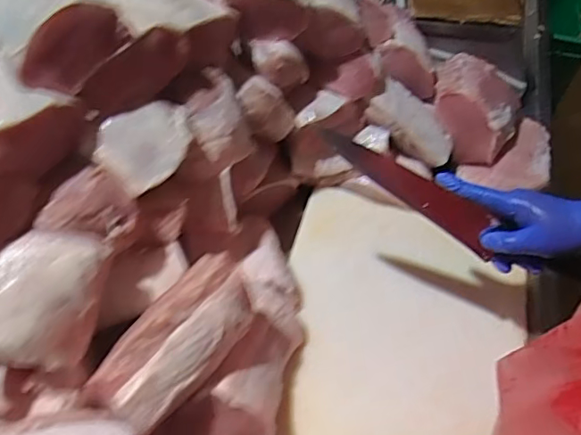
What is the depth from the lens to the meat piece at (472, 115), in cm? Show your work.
Edges: (470, 54), (470, 164)
True size across the line of sight ≈ 16.6 cm
Size in pixels = 164 - 54 = 110 px
Focal length ≈ 540 px
Depth = focal length × true size / size in pixels = 540 × 16.6 / 110 = 81.5 cm
